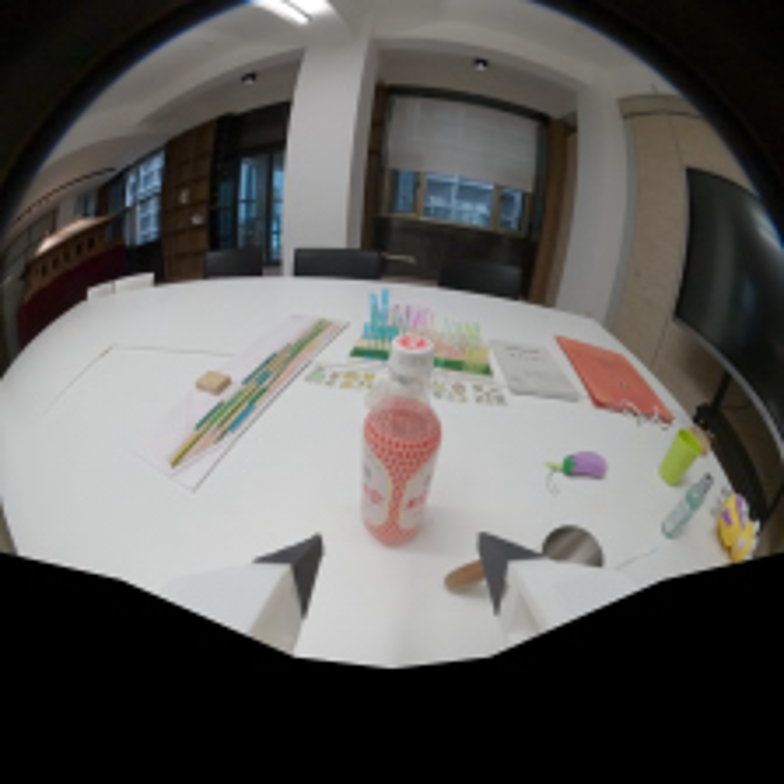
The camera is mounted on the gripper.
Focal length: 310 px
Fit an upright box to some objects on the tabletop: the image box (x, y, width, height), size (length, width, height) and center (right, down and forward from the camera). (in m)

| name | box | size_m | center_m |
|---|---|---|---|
| pink drink bottle | [364, 336, 77, 210] | [0.055, 0.039, 0.221] | [0.005, 0.070, 0.251] |

